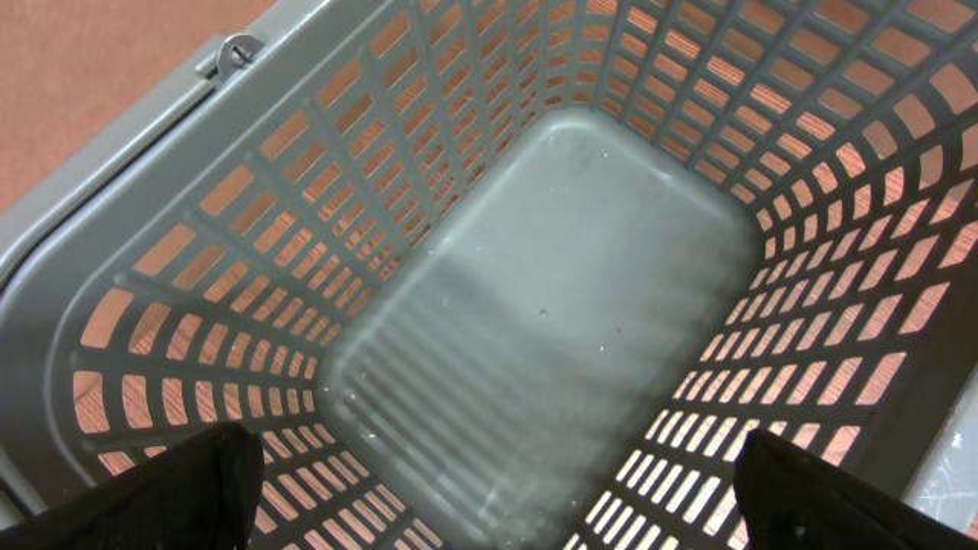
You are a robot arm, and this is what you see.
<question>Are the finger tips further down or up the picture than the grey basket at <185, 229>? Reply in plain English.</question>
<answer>The finger tips are further down in the picture.</answer>
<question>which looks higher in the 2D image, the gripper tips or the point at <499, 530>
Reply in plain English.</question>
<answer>In the 2D image, the gripper tips appear higher than the point at <499, 530>.</answer>
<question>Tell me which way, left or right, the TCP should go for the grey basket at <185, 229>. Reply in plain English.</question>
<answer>Relative to my fingers, the grey basket at <185, 229> is on my left.</answer>
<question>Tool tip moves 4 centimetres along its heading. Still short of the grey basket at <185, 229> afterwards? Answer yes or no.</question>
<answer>yes</answer>
